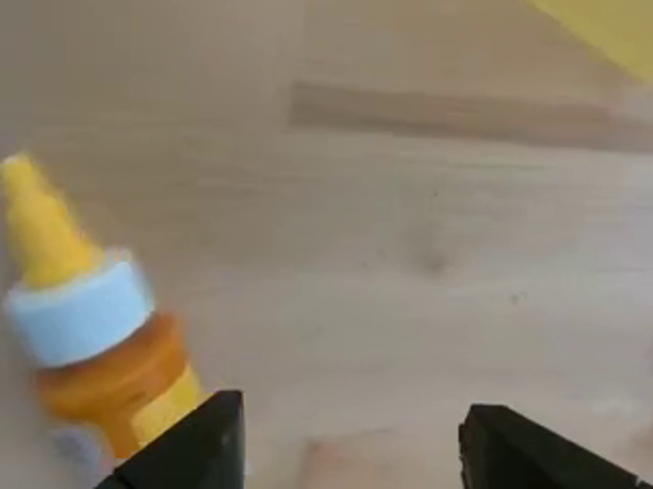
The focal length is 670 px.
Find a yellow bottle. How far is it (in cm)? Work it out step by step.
Pixel: (119, 387)
Endpoints: (16, 328), (142, 278)
Span in the image = √((142 - 16)² + (328 - 278)²) = 136 px
Actual span ≈ 2.7 cm
Distance from the camera = focal length × actual span / span in the image = 670 × 2.7 / 136 = 13.3 cm
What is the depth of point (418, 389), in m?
0.199
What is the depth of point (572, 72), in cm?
17.4
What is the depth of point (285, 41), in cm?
15.0
